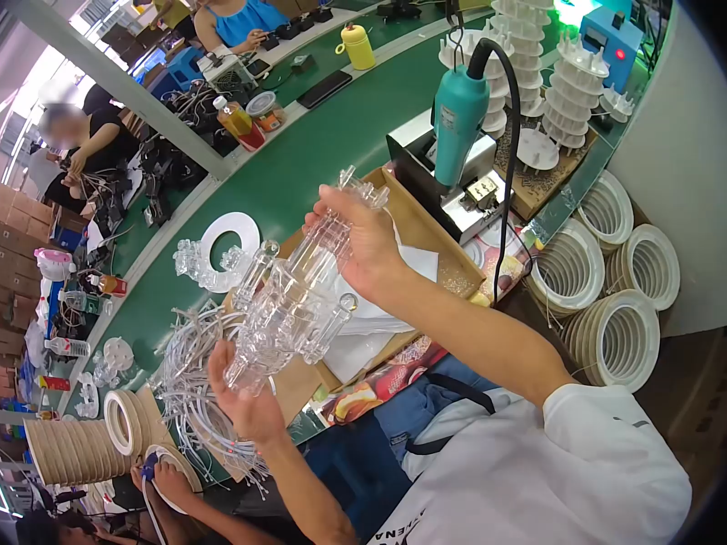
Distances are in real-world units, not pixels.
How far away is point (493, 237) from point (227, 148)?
71.7 centimetres

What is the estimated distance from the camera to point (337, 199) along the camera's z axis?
10.09 inches

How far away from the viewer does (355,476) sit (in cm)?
89.6

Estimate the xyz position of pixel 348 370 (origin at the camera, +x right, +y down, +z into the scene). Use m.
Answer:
(-0.024, 0.163, 0.447)

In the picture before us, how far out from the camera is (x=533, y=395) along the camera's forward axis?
25.5 cm

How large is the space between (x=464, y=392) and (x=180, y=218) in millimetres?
815

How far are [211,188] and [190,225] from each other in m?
0.12

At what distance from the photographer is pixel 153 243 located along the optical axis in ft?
2.17

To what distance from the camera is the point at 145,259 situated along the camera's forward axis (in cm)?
65.6

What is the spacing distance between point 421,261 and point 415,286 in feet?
0.65

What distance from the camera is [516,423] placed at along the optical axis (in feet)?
1.12

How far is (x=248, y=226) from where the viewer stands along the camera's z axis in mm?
586

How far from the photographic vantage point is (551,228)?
450mm

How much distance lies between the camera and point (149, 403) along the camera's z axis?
0.55m

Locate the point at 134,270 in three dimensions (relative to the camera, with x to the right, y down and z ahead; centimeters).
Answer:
(-71.6, -0.5, 66.4)

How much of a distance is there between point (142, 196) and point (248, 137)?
559 millimetres

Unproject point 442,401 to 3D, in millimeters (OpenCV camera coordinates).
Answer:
(175, 276, 540)

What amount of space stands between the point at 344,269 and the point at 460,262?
9.46 inches
